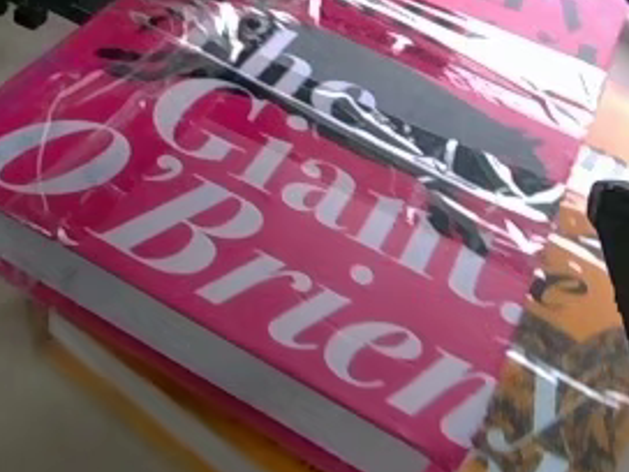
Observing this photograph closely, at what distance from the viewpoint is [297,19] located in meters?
0.280

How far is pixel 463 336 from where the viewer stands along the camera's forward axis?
21.3 centimetres

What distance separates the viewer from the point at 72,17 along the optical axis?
11.17 inches

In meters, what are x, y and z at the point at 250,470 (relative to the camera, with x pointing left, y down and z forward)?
(0.016, 0.058, 0.235)

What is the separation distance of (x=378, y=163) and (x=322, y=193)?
0.80 inches

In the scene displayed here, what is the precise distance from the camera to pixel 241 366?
0.201 m

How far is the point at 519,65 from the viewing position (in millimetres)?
286

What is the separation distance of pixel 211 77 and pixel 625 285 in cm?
17.0

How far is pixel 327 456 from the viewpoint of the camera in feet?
0.676

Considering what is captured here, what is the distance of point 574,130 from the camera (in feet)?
0.884

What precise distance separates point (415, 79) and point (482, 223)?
2.18 inches

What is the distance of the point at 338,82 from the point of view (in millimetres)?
263

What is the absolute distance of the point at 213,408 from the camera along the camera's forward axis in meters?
0.236

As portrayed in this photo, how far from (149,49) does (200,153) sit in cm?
4.5

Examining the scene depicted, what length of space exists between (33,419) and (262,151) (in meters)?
0.099

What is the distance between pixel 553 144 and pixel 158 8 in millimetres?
121

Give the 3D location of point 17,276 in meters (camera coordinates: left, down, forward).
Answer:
(0.073, 0.010, 0.219)

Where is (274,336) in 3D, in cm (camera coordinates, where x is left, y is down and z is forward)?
(0.9, 2.1, 20.1)
